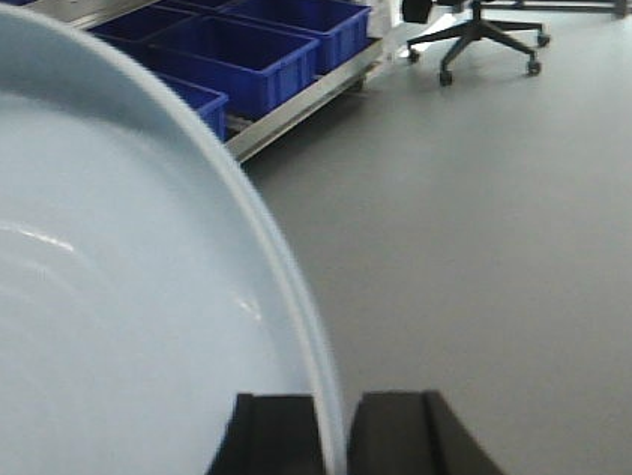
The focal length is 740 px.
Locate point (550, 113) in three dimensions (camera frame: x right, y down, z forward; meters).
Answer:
(0.834, -0.443, 2.704)

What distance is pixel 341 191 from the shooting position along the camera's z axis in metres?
2.409

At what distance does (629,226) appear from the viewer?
1990mm

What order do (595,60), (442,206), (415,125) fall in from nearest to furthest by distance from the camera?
1. (442,206)
2. (415,125)
3. (595,60)

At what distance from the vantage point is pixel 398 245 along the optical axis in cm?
207.7

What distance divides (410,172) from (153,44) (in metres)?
0.954

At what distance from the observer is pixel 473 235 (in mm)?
2067

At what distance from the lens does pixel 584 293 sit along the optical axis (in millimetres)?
1767

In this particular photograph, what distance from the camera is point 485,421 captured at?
1.463 m

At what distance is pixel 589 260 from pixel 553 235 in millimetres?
151

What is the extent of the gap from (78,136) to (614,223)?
2013 millimetres

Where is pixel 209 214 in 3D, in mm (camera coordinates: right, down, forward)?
(-21, -5, 149)

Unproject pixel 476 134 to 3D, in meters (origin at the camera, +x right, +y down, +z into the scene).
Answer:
(0.559, -0.360, 2.641)

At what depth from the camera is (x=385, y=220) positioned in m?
2.205

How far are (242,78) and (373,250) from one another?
0.739m

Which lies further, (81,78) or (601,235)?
(601,235)

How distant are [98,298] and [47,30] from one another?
0.070 meters

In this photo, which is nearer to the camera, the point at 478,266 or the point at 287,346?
the point at 287,346

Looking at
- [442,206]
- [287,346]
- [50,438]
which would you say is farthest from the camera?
[442,206]

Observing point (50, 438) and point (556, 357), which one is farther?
point (556, 357)

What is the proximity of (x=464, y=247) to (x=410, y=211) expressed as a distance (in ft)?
0.877

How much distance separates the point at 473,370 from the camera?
5.239 ft

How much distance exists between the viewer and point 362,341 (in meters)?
1.733
